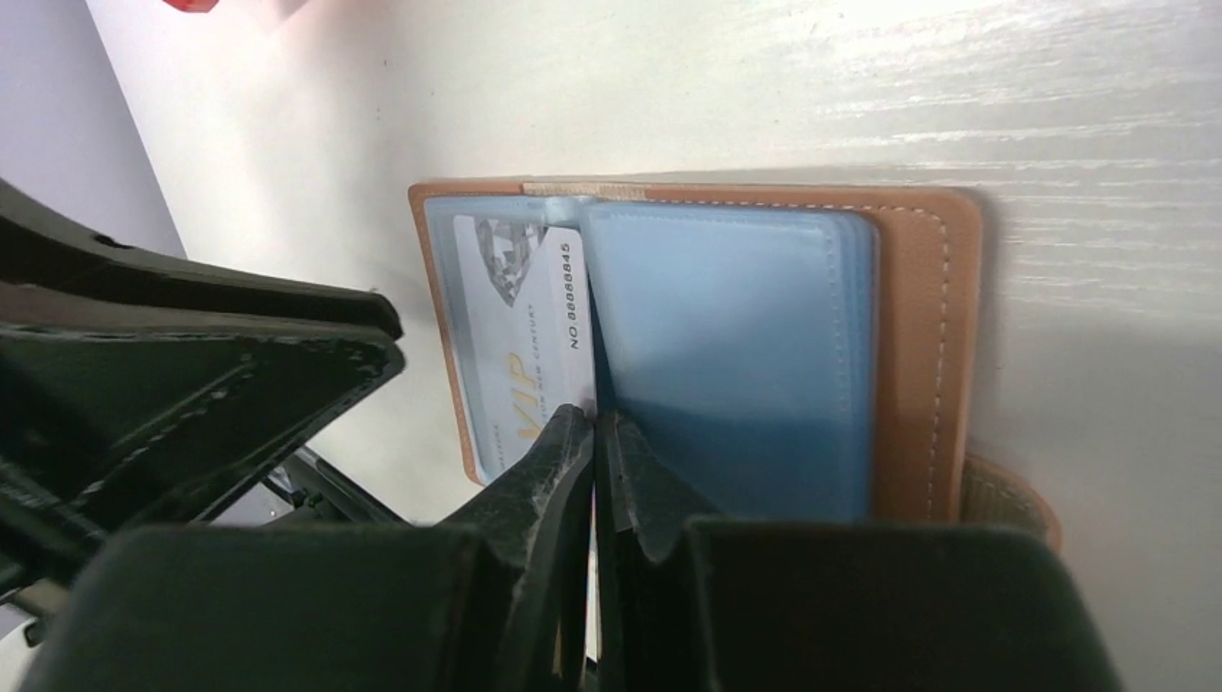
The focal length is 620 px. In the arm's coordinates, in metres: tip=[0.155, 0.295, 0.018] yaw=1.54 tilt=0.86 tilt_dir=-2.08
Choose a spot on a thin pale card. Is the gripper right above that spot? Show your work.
Thin pale card: at (519, 258)
Where the gripper would land: (624, 403)
Offset right in the image ~ -0.030 m
Offset up in the image ~ 0.031 m
Image right, in the arm's axes = (cos(yaw), sin(yaw)) = (cos(1.54), sin(1.54)) = (0.031, 1.000)
Image up, in the arm's axes = (-sin(yaw), cos(yaw)) = (-1.000, 0.031)
Move = offset right * image right + offset up * image up = -0.030 * (0.031, 1.000) + 0.031 * (-1.000, 0.031) = (-0.032, -0.029) m
Goal = tip + move = (0.155, 0.295) + (-0.032, -0.029) = (0.123, 0.266) m
Length of the move = sqrt((-0.032)**2 + (-0.029)**2) = 0.043 m
Lined up (within 0.02 m)? 0.043 >= 0.02, so no
